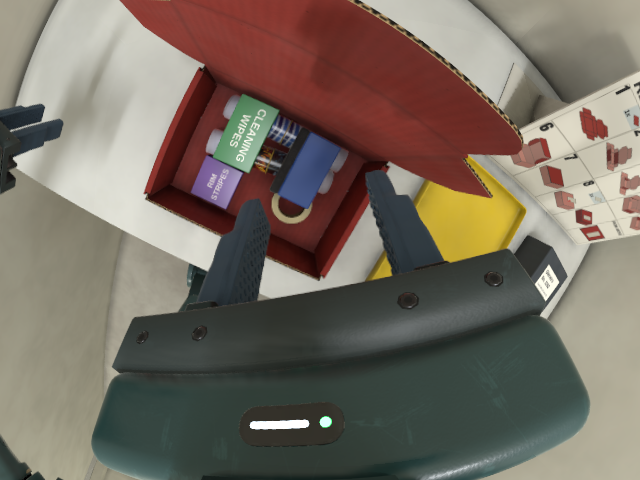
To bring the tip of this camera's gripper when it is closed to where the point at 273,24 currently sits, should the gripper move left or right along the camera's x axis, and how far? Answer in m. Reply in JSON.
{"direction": "left", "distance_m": 0.022}

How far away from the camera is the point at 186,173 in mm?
365

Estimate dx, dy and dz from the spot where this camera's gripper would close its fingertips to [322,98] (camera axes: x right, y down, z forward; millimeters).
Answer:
(4, -95, 66)

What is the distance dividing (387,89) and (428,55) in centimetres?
5.3

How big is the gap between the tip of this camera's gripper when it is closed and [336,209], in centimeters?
26.2

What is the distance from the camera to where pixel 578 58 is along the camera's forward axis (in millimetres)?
266

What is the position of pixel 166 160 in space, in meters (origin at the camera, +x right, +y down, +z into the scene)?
(-0.182, -0.094, 0.300)

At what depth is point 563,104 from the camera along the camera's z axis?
1.065 feet

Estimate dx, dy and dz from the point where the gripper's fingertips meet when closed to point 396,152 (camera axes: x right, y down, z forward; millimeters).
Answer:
(77, -65, 115)

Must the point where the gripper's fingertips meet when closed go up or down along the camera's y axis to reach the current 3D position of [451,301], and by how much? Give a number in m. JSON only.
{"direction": "down", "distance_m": 0.034}

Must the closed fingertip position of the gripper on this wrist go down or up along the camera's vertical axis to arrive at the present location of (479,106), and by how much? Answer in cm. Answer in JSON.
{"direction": "up", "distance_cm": 3.9}

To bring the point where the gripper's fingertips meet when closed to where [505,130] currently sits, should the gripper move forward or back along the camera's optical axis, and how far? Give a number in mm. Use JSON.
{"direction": "back", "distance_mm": 41}

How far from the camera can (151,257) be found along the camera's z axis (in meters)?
1.203

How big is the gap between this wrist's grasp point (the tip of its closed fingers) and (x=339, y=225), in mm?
222

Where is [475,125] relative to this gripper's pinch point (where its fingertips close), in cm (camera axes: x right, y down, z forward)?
(8.2, -3.8, -2.6)

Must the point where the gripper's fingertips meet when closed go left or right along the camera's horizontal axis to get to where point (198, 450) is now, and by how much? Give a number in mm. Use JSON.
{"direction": "left", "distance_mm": 20}

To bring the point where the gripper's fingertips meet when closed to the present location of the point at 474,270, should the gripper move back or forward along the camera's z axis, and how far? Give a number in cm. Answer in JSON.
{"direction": "back", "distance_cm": 9.1}

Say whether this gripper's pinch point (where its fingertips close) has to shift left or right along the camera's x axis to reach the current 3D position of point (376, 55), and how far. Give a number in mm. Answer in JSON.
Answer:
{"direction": "right", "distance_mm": 28}

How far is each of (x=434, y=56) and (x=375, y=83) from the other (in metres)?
0.057

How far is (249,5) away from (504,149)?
153 millimetres
